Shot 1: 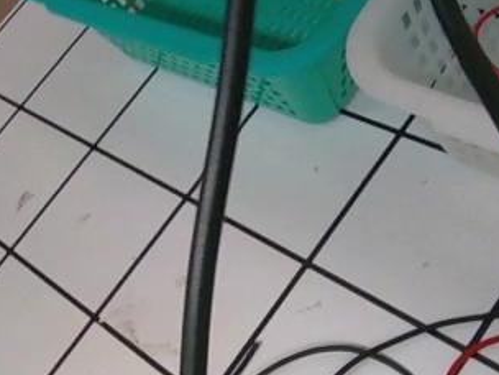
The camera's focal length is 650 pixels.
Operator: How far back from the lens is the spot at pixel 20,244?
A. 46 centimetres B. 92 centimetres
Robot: A
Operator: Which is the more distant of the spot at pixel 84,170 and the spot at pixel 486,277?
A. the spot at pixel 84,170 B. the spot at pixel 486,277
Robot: A
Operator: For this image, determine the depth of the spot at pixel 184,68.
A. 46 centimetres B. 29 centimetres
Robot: A
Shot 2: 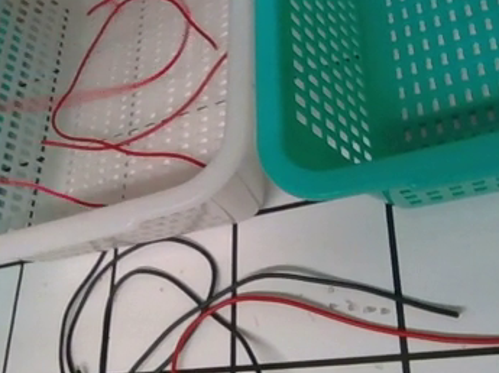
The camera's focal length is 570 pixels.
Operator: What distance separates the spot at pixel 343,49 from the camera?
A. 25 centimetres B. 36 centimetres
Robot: B
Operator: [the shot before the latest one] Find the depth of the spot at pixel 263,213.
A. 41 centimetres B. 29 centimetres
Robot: A
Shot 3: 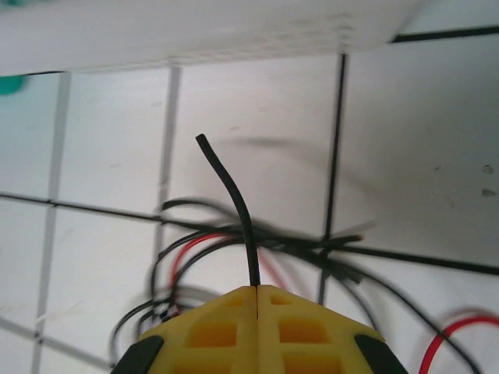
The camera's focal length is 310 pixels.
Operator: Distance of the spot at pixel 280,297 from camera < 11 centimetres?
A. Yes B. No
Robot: A
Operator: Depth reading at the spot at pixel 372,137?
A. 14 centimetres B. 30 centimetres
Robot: A
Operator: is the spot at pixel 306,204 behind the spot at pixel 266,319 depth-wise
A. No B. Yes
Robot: B
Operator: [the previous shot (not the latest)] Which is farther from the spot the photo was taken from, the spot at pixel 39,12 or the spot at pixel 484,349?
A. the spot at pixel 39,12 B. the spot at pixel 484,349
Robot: A
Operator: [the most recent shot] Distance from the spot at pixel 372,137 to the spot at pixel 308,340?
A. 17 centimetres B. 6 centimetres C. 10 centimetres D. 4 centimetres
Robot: C
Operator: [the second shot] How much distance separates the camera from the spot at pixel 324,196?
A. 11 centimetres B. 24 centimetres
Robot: B
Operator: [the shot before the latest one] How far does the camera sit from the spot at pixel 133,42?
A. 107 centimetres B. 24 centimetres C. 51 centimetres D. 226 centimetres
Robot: C
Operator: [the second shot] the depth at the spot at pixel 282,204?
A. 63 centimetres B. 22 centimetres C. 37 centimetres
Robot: C
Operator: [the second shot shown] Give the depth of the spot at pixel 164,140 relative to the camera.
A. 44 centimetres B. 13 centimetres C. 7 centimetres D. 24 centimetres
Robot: A
